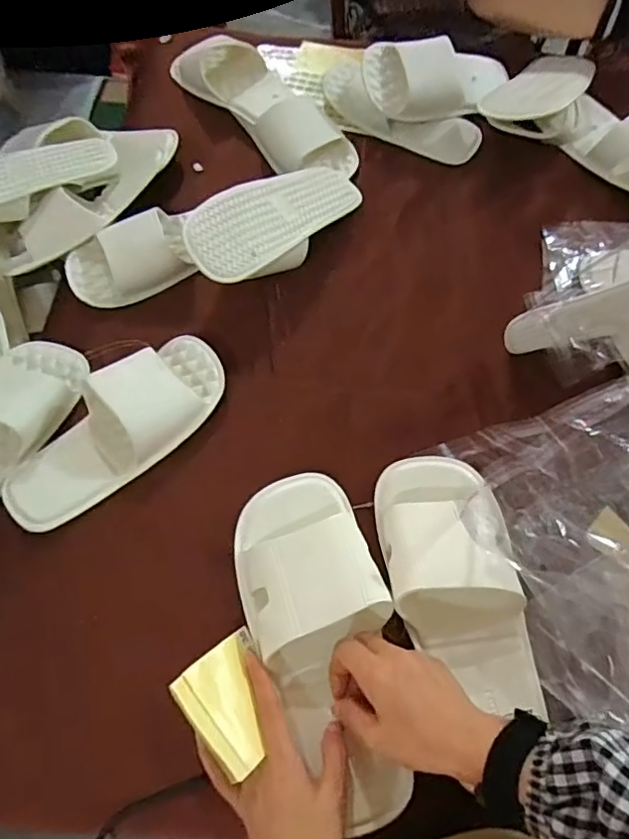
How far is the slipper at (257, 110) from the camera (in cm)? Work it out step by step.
Edges: (200, 41), (351, 177)
True size parallel to the image plane: about 26.9 cm
Size in the image = sqrt((351 - 200)^2 + (177 - 41)^2) = 203 px
Focal length: about 570 px
Distance from the camera = focal length * true size / size in the image = 570 * 26.9 / 203 = 75.5 cm
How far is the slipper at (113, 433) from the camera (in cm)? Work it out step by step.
Edges: (5, 508), (214, 351)
True size parallel to the image plane: about 25.2 cm
Size in the image = sqrt((214 - 5)^2 + (508 - 351)^2) = 261 px
Distance from the camera = focal length * true size / size in the image = 570 * 25.2 / 261 = 55.0 cm
